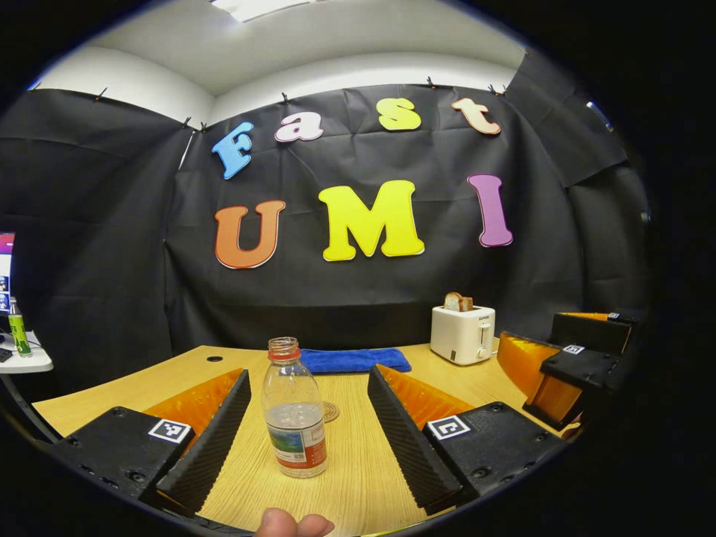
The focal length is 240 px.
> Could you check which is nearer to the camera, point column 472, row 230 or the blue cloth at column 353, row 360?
the blue cloth at column 353, row 360
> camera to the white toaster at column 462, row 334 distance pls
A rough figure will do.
51cm
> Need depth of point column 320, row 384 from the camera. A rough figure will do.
47cm
